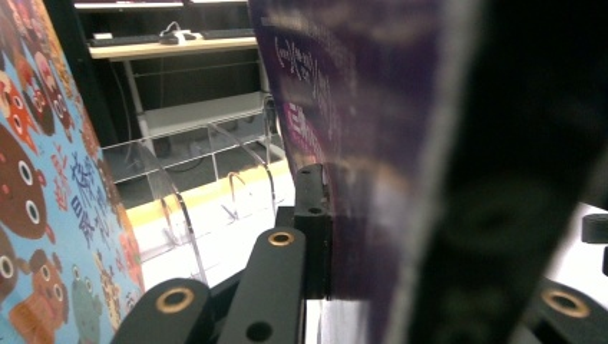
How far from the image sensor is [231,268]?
39.5 cm

